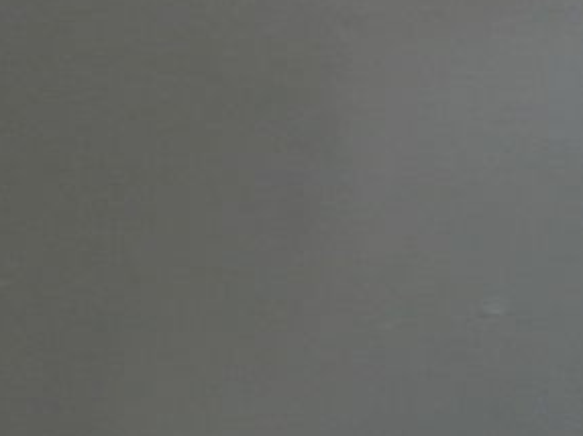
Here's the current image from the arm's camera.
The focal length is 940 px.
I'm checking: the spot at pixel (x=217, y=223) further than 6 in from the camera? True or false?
true
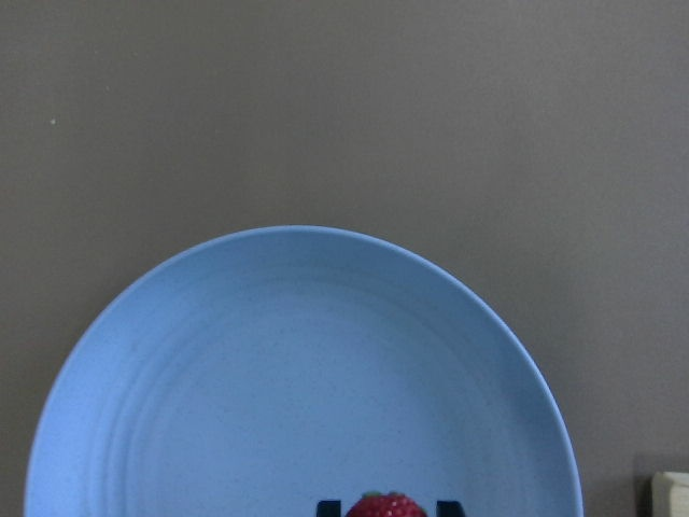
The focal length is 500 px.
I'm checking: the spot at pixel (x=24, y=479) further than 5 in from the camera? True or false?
true
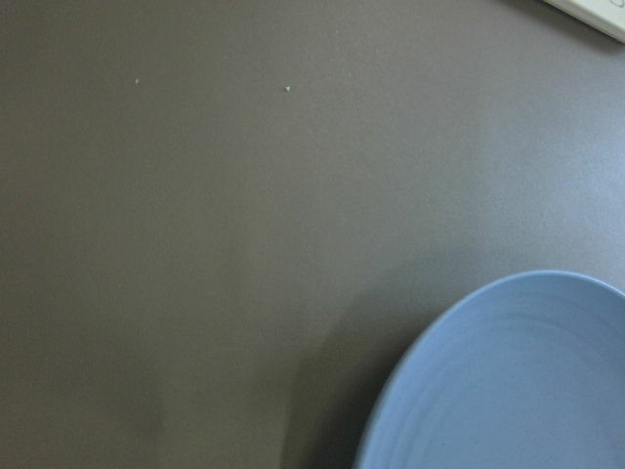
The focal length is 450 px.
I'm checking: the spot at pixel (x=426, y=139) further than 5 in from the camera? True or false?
true
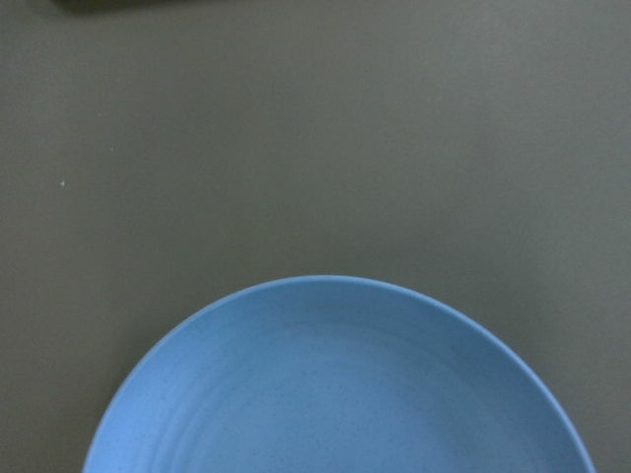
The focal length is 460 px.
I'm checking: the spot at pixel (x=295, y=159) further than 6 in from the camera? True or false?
true
